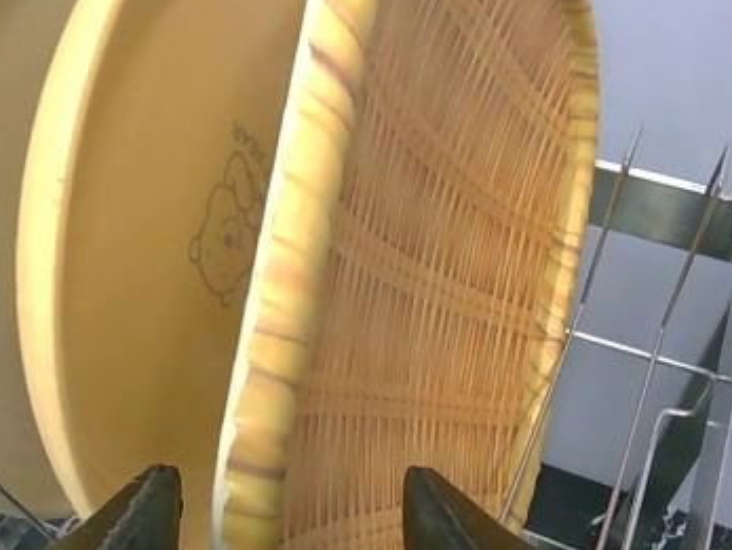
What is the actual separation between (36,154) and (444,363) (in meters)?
0.120

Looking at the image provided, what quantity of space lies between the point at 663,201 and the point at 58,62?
0.232 meters

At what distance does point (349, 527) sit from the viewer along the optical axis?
17.1 centimetres

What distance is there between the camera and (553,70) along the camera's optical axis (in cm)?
26.2

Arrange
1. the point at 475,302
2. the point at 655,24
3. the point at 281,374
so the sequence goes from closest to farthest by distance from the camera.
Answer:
the point at 281,374, the point at 475,302, the point at 655,24

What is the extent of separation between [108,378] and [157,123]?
5.9 cm

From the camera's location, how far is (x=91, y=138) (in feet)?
0.484

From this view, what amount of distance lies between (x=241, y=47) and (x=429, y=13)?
0.057 metres

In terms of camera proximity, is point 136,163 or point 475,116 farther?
point 475,116

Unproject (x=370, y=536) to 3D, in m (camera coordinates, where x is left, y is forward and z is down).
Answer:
(-0.001, 0.180, 0.058)

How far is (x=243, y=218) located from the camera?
0.772ft

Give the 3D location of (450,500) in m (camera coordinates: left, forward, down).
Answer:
(-0.012, 0.120, 0.033)

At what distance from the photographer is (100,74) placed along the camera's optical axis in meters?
0.143

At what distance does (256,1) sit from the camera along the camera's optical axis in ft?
0.712

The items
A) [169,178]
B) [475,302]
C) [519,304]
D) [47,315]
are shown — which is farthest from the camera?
[519,304]

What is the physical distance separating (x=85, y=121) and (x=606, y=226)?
0.225 m

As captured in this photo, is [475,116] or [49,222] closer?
[49,222]

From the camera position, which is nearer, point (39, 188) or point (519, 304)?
point (39, 188)

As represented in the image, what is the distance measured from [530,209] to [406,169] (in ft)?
0.298

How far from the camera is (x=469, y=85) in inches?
8.34

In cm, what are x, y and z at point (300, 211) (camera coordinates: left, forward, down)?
(1.0, 12.3, -0.9)

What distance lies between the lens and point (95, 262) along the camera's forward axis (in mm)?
163

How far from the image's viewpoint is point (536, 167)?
267 millimetres
